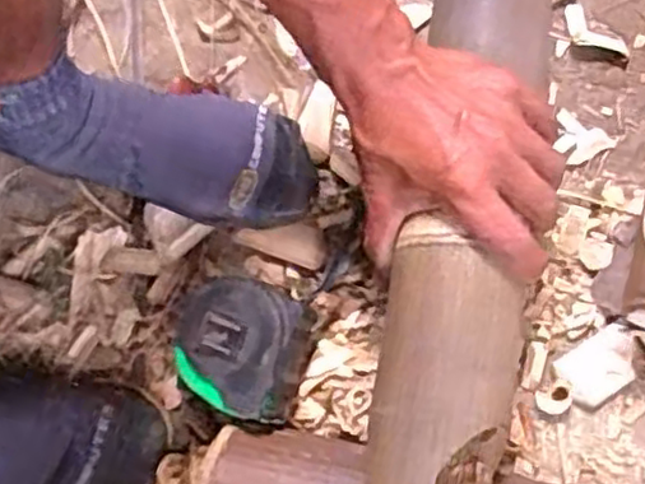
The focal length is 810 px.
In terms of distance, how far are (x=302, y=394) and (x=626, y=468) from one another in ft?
0.69

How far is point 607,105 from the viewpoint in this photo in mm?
548

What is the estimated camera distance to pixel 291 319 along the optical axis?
517mm

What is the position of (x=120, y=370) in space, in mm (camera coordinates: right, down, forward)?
(-128, 82, 585)

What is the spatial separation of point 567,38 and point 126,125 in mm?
311

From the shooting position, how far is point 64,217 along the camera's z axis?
2.042 ft

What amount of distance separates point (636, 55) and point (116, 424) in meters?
0.43

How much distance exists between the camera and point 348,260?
1.828ft

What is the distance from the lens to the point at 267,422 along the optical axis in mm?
524

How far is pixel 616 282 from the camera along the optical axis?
0.51 meters

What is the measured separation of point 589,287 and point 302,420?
0.20m

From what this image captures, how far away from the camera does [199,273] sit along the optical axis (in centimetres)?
58.8

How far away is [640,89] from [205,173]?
1.014ft

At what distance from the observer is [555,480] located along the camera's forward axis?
1.666 feet

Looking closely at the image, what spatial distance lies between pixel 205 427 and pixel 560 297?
0.803 ft

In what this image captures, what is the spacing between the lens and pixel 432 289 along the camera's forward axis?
45.1 centimetres

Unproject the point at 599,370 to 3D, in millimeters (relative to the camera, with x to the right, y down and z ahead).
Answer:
(177, 83, 507)

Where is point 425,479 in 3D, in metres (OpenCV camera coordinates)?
(0.053, 0.119, 0.420)
